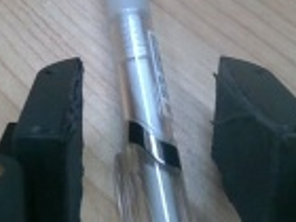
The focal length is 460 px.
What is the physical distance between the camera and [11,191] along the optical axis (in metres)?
0.062

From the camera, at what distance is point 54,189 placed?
7.2 cm

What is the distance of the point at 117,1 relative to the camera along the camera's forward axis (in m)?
0.124

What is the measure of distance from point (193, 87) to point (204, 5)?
0.027m

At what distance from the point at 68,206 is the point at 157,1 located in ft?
0.253

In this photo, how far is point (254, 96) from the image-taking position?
0.265 feet

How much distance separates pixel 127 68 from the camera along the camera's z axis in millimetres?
115

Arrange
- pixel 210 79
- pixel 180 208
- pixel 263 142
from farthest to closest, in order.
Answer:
1. pixel 210 79
2. pixel 180 208
3. pixel 263 142

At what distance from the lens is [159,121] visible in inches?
4.25

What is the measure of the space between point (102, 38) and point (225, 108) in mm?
52

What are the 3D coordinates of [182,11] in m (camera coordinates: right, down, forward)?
(0.010, -0.029, 0.131)

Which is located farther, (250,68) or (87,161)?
(87,161)

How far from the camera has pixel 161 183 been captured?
0.102 meters

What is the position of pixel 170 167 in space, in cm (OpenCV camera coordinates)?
(0.5, 1.2, 10.3)

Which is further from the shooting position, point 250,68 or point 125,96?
point 125,96

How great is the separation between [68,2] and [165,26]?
30mm

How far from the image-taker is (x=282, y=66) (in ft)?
0.402
